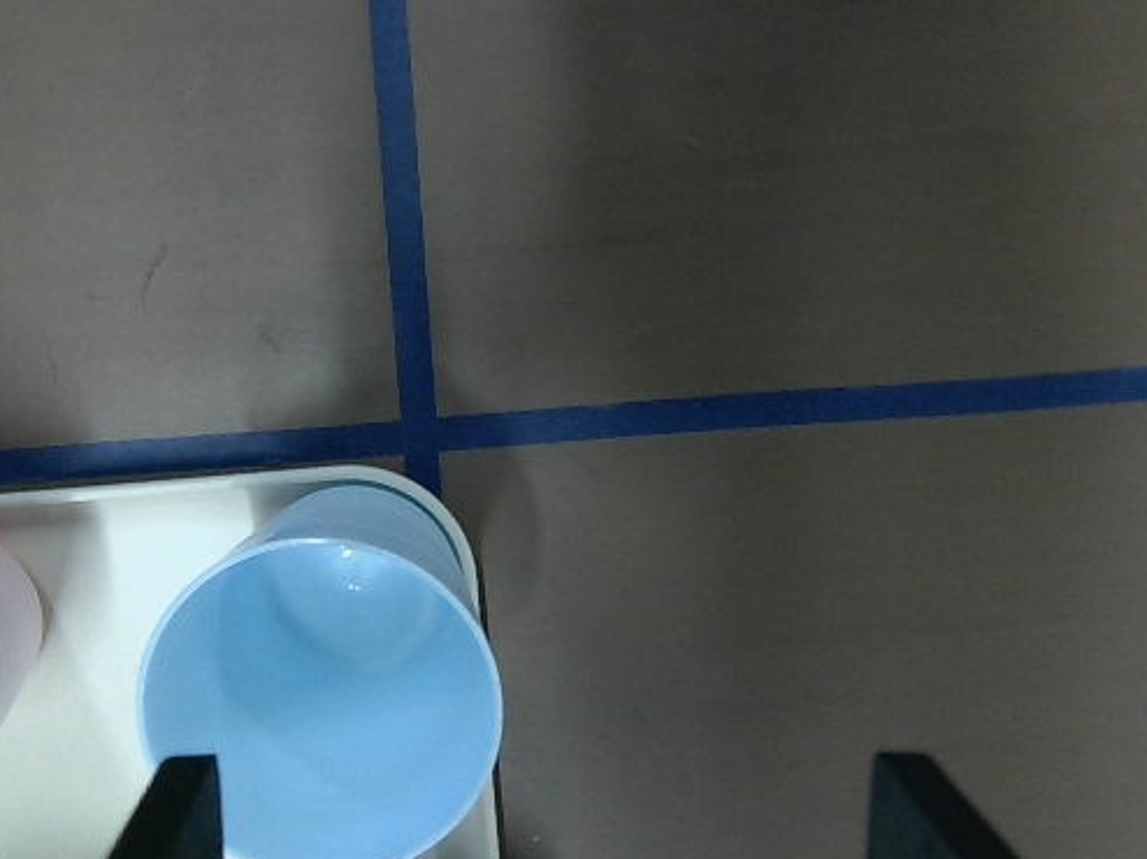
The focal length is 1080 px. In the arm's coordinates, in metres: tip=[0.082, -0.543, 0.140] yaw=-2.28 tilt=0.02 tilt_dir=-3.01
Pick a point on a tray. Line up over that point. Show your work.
Tray: pixel (107, 551)
Going straight down, the gripper lands at: (511, 527)
Offset right in the picture ≈ -0.114 m
Offset up in the picture ≈ -0.003 m
Picture right, in the arm's axes = (cos(yaw), sin(yaw)) = (cos(-2.28), sin(-2.28)) = (-0.651, -0.759)
Picture up, in the arm's axes = (-sin(yaw), cos(yaw)) = (0.759, -0.651)
Move = offset right × picture right + offset up × picture up = -0.114 × (-0.651, -0.759) + (-0.003) × (0.759, -0.651) = (0.072, 0.088) m
Goal = tip + move = (0.082, -0.543) + (0.072, 0.088) = (0.154, -0.455) m
Distance to move = √(0.072² + 0.088²) = 0.114 m
Already lined up (within 0.02 m)? 0.114 ≥ 0.02, so no
